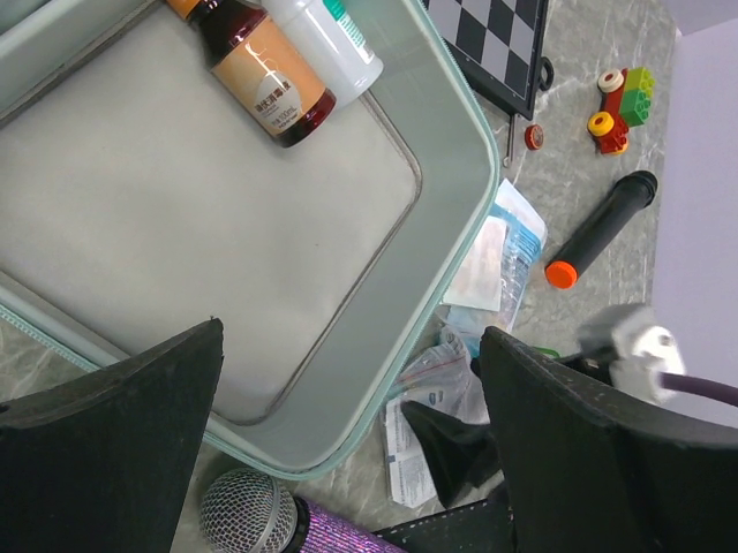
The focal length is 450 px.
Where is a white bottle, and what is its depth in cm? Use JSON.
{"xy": [318, 25], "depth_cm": 25.9}
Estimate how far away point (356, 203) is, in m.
0.33
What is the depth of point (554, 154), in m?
0.52
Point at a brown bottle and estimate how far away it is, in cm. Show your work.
Location: (249, 54)
Opposite edges: (221, 81), (281, 32)
Size in the image = sqrt((281 - 221)^2 + (81 - 32)^2) = 77 px
Physical size: about 4.2 cm
Depth = focal length * physical size / size in the image = 450 * 4.2 / 77 = 24.5 cm
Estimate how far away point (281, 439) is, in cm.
25.5
